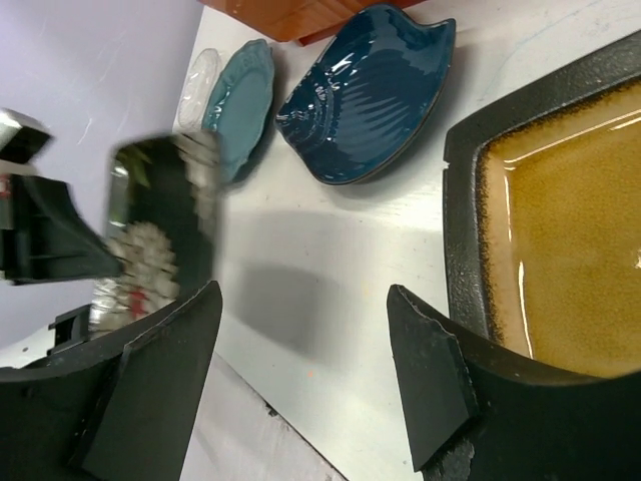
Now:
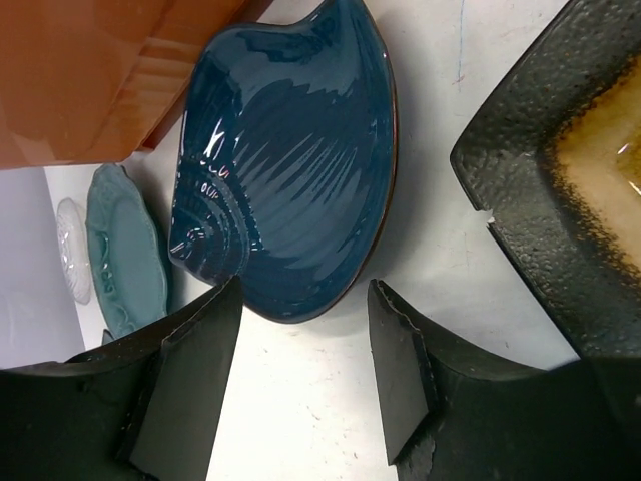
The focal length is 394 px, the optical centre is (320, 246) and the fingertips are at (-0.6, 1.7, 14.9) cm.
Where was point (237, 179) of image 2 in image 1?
[341, 95]
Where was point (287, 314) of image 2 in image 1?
[327, 178]
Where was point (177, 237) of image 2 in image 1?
[284, 111]
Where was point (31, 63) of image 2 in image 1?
out of view
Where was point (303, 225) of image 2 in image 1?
[363, 139]
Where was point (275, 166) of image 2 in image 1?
[366, 98]
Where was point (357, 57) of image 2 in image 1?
[440, 60]
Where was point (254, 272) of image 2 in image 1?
[321, 152]
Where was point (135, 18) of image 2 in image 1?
out of view
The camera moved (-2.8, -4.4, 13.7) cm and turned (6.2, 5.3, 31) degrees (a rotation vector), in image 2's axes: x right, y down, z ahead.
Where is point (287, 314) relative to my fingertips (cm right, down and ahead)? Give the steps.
Same point in image 1: (327, 178)
Lens distortion: small
With the camera's turn undone = (327, 178) rotated by (-6.2, -5.3, -31) degrees = (268, 235)
Parallax in y = 235 - 314 = -79 px
Pixels from centre = 235 - 246 = -11 px
Depth = (focal length * move down - pixels from centre * move ahead) / parallax = (394 * (-4.4) - (-11) * 13.7) / (-79) = (-1733.6 - (-150.7)) / (-79) = -1582.9 / (-79) = 20.0 cm
Right of the camera = (x - centre x) * depth / focal length = (287 - 320) * 20.0 / 394 = -1.7 cm
Down from the camera = (y - centre y) * depth / focal length = (314 - 246) * 20.0 / 394 = 3.5 cm
Offset = (right, down, depth) - fingertips = (-1.7, 3.5, 20.0) - (-0.6, 1.7, 14.9) = (-1.1, 1.8, 5.1) cm
Between the fingers? no
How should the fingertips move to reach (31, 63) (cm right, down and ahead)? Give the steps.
Same point in image 1: out of view, so can't triangulate
Depth by eye ~ 19.1 cm
Right of the camera ~ -14.2 cm
Down from the camera ~ -9.0 cm
Offset = (right, down, depth) - fingertips = (-14.2, -9.0, 19.1) - (-0.6, 1.7, 14.9) = (-13.6, -10.7, 4.2) cm
Between the fingers? no
